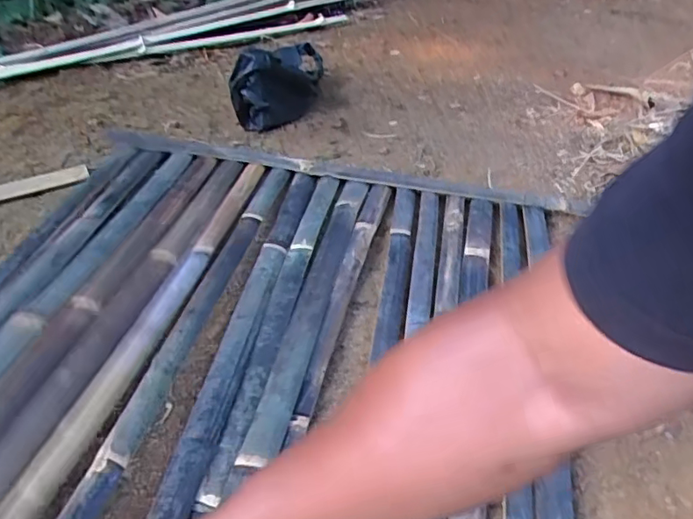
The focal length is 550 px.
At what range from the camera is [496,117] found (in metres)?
1.297

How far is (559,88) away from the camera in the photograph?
55.95 inches

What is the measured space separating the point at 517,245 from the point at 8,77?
117.0 cm

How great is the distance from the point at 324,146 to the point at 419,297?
0.468 meters

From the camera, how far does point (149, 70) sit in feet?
4.449

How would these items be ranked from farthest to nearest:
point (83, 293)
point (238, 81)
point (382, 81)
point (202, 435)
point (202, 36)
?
point (202, 36), point (382, 81), point (238, 81), point (83, 293), point (202, 435)

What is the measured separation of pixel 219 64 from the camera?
141.4 cm

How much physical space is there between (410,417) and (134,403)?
1.365ft

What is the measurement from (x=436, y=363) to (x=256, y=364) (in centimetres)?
44.5

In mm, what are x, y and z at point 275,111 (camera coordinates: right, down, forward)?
(-148, -306, 1149)

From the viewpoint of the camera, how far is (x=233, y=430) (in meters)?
0.638

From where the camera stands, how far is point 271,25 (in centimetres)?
157.8

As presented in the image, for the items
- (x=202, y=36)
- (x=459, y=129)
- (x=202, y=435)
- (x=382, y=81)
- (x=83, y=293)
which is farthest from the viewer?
(x=202, y=36)

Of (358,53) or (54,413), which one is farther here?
(358,53)

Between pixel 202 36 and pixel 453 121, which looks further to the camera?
pixel 202 36

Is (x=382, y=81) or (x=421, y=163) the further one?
(x=382, y=81)

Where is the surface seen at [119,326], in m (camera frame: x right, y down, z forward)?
(-0.292, 0.086, 0.714)

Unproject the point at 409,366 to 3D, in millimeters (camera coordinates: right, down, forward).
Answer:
(34, 59, 302)

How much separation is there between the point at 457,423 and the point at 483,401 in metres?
0.018

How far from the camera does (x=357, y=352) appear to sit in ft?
2.454

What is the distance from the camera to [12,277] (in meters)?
0.780

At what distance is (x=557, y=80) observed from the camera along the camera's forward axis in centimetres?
145.9

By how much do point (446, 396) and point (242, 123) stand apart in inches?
38.86
